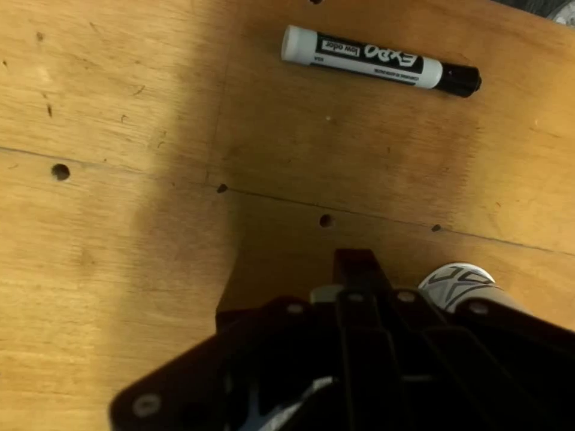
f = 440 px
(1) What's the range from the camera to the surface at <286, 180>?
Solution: The depth is 10.6 in.
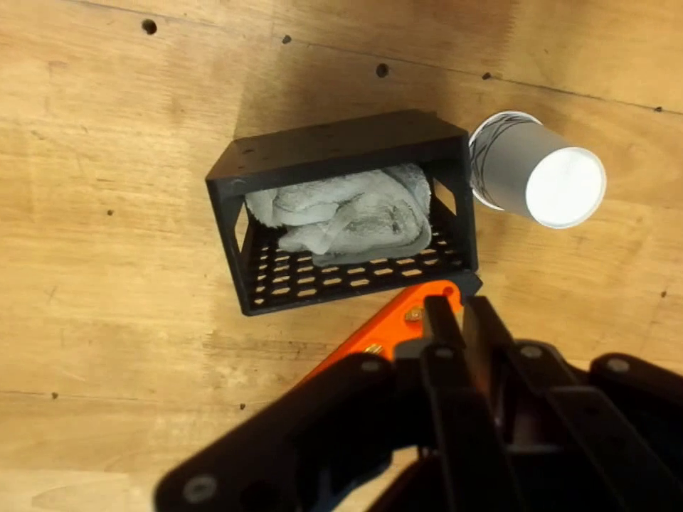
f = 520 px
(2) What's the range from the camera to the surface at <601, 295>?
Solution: The depth is 18.0 in.
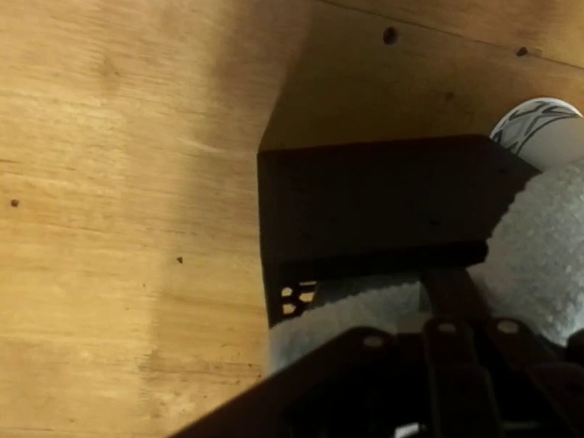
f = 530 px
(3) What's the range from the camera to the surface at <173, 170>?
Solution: The depth is 12.2 in.
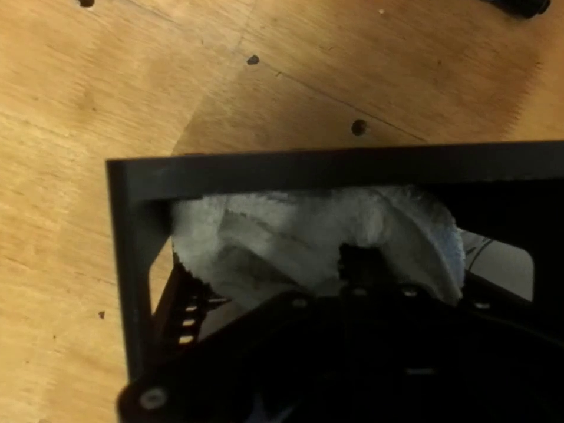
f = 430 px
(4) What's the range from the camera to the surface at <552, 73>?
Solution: The depth is 10.2 in.
